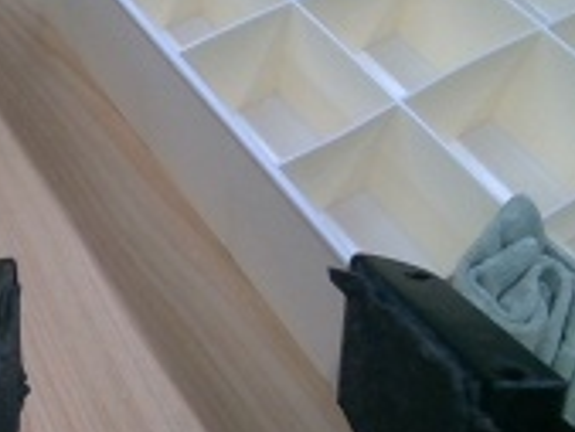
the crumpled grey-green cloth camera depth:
212 millimetres.
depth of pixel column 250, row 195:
221 millimetres.
